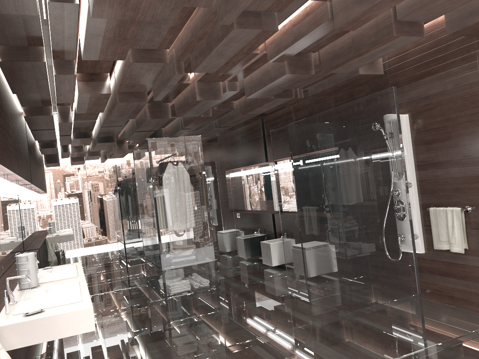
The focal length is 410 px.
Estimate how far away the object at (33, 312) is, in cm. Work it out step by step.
Edge pixels: (23, 315), (44, 309)
Real span ~ 12.0 cm
Span in pixels = sqrt((44 - 23)**2 + (315 - 309)**2) = 22 px
Depth = focal length * real span / span in pixels = 410 * 12.0 / 22 = 223.6 cm
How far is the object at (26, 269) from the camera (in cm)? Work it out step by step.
Edge pixels: (25, 252), (29, 288)
Real span ~ 26.7 cm
Span in pixels = sqrt((29 - 25)**2 + (288 - 252)**2) = 36 px
Depth = focal length * real span / span in pixels = 410 * 26.7 / 36 = 304.1 cm
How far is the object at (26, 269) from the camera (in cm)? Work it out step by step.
Edge pixels: (25, 252), (30, 288)
Real span ~ 26.6 cm
Span in pixels = sqrt((30 - 25)**2 + (288 - 252)**2) = 36 px
Depth = focal length * real span / span in pixels = 410 * 26.6 / 36 = 302.9 cm
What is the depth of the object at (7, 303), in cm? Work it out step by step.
Edge pixels: (5, 289), (7, 314)
Real span ~ 13.7 cm
Span in pixels = sqrt((7 - 5)**2 + (314 - 289)**2) = 25 px
Depth = focal length * real span / span in pixels = 410 * 13.7 / 25 = 224.7 cm
